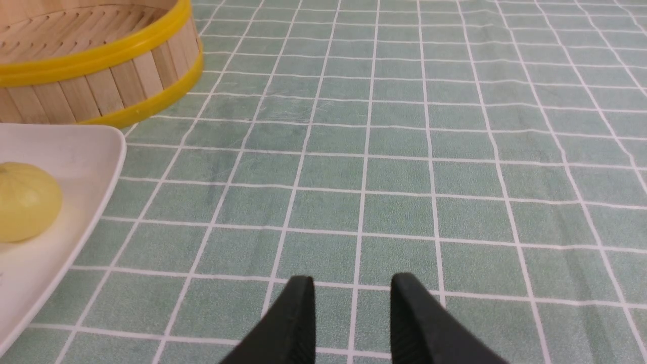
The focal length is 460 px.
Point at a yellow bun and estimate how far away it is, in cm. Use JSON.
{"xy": [25, 201], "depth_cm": 26.6}
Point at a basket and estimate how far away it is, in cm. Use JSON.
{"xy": [100, 76], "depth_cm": 34.9}
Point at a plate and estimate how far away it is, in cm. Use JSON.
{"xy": [100, 167], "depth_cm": 32.4}
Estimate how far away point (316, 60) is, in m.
0.465
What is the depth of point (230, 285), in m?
0.262
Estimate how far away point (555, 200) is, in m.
0.308
